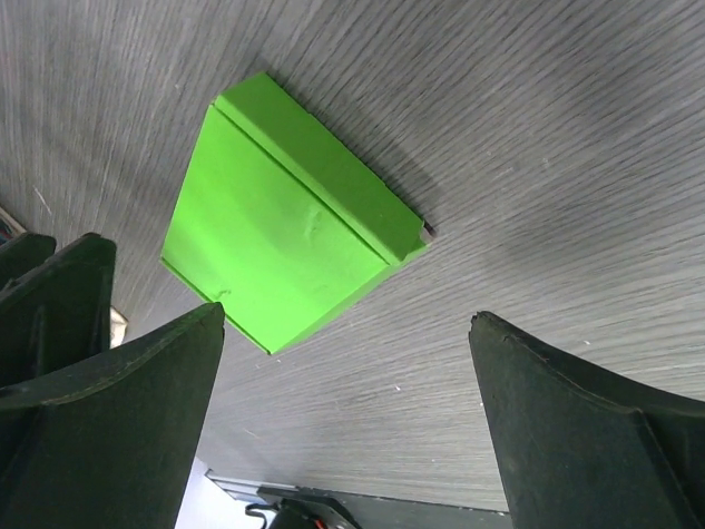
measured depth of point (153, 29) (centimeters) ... 16.5
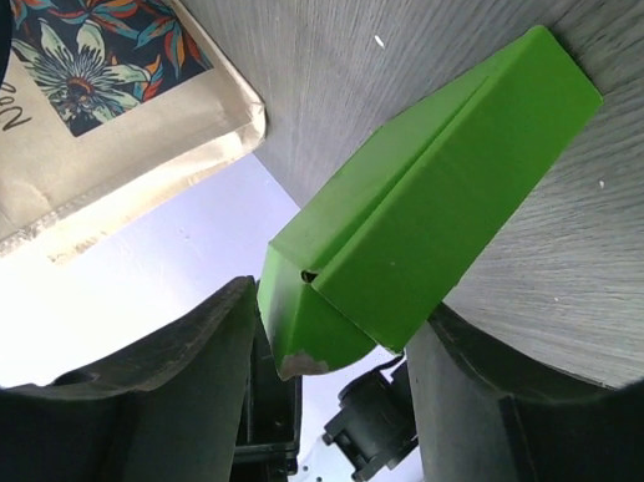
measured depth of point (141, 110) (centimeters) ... 40.5
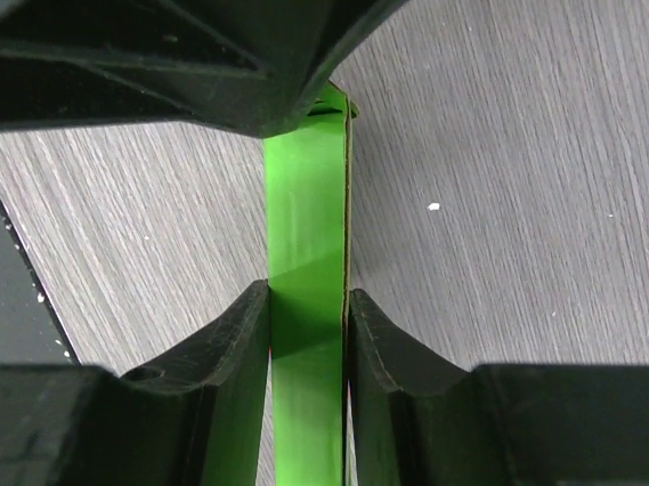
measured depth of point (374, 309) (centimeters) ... 12.1
